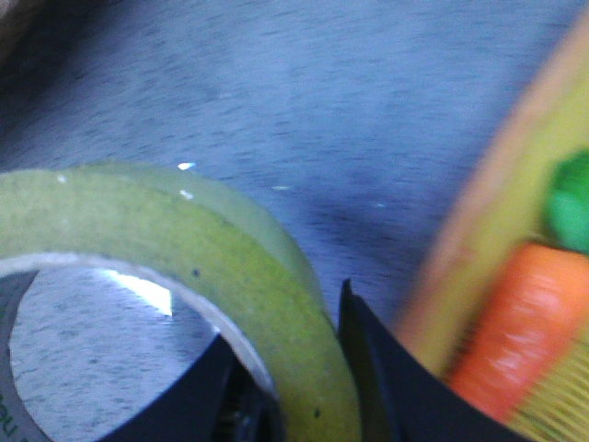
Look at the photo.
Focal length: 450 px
### Which lies at the greater depth: point (x=24, y=392) or point (x=181, y=215)? Format: JSON
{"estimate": "point (x=24, y=392)"}

### Which lies at the greater depth: point (x=554, y=217) or point (x=345, y=82)? Format: JSON
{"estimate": "point (x=345, y=82)"}

### Which lies at the greater depth: point (x=78, y=398) or point (x=490, y=360)? Format: JSON
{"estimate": "point (x=78, y=398)"}

### Along the viewing direction, how far away is point (x=86, y=391)? (in cm) Format: JSON
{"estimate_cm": 23.8}

